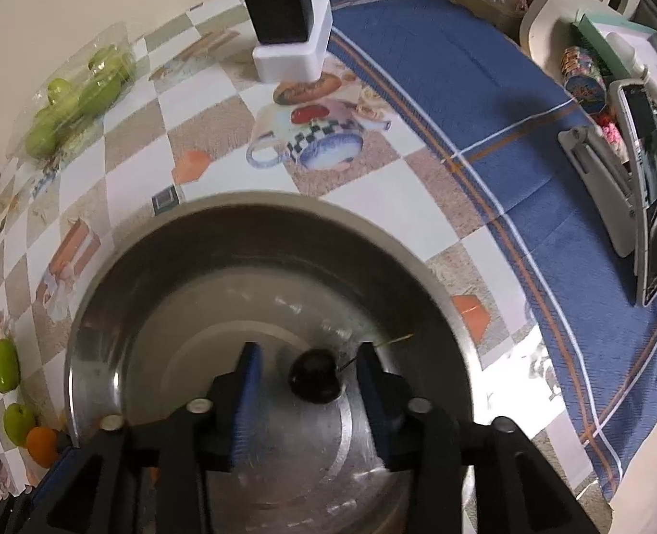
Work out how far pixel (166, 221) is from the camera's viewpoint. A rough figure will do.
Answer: About 0.14 m from the camera.
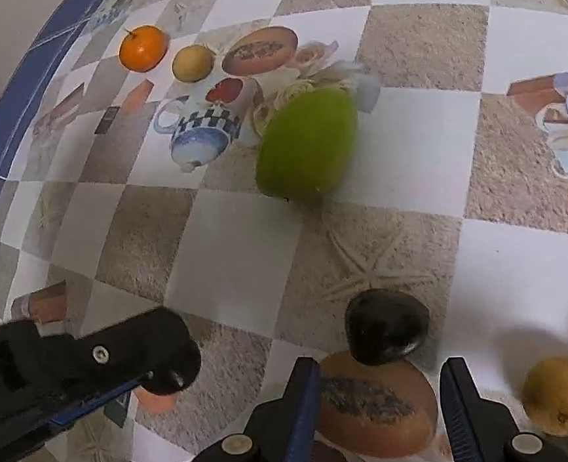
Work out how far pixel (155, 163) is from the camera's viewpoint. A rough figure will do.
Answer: About 0.24 m from the camera.
